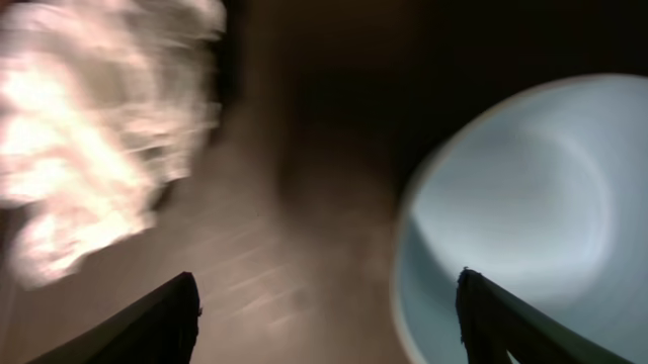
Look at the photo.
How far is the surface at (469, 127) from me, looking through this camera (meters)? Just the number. 0.145
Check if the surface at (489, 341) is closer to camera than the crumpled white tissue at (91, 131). yep
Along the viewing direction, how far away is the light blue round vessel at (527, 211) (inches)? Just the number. 5.9
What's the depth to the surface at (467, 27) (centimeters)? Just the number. 13.8
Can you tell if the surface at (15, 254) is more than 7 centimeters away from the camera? yep
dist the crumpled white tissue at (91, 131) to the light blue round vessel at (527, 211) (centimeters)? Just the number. 18.3
